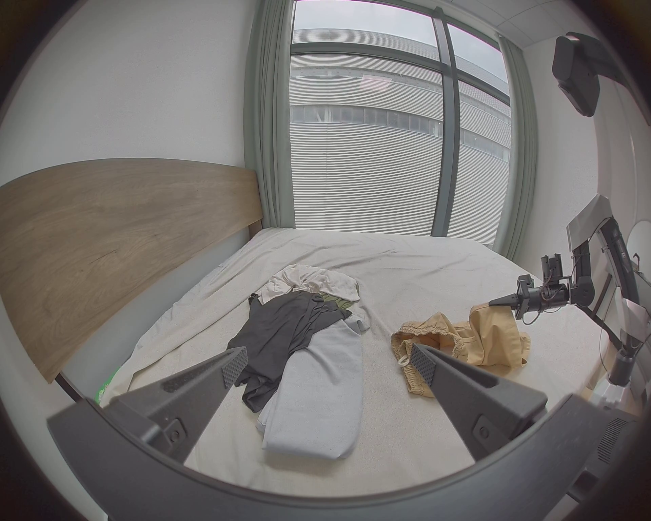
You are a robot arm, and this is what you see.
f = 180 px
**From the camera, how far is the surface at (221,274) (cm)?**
67.7

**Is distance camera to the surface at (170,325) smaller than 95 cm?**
Yes

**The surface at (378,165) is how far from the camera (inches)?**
52.5

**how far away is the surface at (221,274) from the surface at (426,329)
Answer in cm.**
74.9

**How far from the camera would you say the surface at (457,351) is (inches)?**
10.7

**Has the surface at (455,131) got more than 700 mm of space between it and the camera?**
Yes

